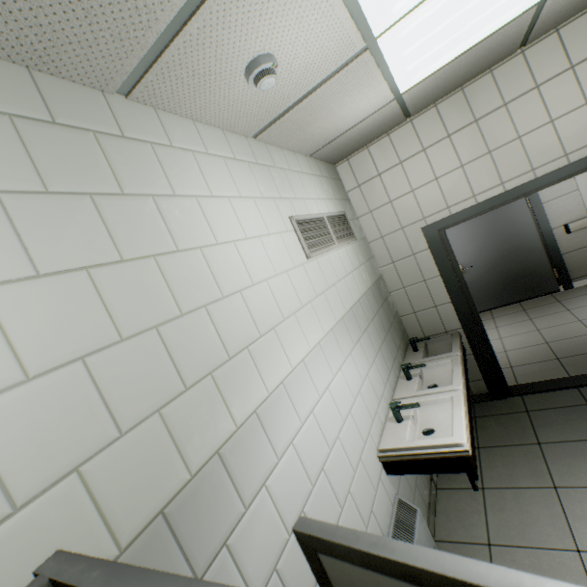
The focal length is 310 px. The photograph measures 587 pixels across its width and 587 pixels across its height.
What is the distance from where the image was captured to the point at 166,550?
870 millimetres

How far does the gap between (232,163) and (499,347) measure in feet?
15.6

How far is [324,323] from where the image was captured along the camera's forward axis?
212 cm

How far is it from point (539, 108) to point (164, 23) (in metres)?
3.26

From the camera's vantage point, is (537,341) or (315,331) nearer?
(315,331)

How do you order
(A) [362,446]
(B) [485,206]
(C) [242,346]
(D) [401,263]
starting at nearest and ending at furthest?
(C) [242,346], (A) [362,446], (B) [485,206], (D) [401,263]

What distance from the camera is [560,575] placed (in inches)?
72.2

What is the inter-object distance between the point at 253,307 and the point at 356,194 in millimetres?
2663

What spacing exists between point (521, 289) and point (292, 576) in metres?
6.51

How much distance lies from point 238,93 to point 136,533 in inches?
73.7

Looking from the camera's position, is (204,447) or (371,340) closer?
(204,447)

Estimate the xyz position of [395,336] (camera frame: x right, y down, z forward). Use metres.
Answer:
(1.13, 0.48, 3.40)

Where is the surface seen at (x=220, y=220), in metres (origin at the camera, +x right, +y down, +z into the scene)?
(-0.37, -0.37, 1.57)

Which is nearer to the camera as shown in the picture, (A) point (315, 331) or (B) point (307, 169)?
(A) point (315, 331)

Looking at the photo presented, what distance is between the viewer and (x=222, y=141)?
6.04 feet

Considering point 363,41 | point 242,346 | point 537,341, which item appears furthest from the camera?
point 537,341

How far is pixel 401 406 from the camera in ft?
7.46

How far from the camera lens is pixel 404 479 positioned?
233cm

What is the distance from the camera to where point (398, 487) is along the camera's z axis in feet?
7.25

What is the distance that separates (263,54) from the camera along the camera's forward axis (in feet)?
4.69

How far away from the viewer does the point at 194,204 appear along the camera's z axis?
1.45 metres

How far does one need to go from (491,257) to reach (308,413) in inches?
231

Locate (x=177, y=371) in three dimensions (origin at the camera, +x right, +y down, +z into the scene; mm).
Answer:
(-409, 277, 1091)
